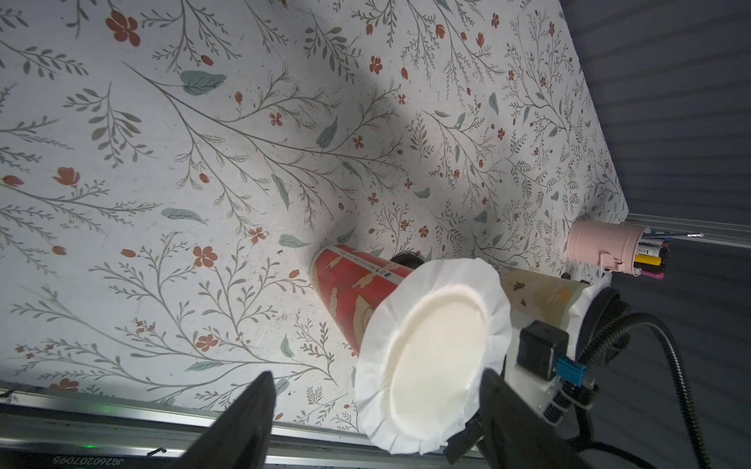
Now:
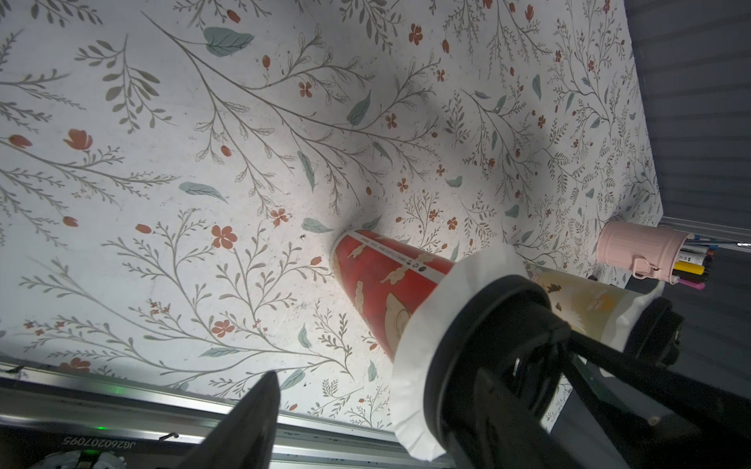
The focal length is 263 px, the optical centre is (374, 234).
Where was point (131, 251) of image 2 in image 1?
[117, 275]
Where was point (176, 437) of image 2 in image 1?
[164, 452]
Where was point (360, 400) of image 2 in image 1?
[345, 406]
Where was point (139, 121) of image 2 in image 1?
[122, 156]
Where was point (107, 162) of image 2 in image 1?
[93, 194]
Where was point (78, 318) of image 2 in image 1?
[67, 340]
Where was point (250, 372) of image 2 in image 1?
[234, 384]
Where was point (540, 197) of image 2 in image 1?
[507, 203]
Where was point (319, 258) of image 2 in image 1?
[297, 271]
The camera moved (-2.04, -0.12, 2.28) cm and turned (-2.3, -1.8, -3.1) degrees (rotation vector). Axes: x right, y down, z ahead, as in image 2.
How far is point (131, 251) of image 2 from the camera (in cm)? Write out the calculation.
Same point in image 1: (117, 275)
Lens distortion: small
Without the rotation = (117, 275) rotated by (2.3, 1.8, 3.1) degrees = (132, 250)
Shift in x = 132 - 131 = 1 px, too small to triangulate
Depth by eye: about 19.0 cm
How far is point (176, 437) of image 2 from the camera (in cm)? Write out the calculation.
Same point in image 1: (164, 452)
Lens distortion: small, but non-square pixels can throw off triangulation
Depth by eye: about 23.2 cm
